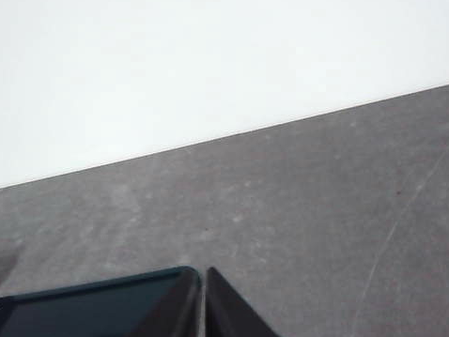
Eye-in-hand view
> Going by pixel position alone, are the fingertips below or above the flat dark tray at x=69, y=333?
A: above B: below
A
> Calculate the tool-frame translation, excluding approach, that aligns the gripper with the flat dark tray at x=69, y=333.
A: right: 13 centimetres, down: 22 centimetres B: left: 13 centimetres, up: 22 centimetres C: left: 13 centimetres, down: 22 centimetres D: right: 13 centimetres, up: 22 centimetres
C
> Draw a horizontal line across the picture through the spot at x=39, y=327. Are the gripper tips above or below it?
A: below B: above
B
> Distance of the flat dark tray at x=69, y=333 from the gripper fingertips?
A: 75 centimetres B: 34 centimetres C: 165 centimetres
B
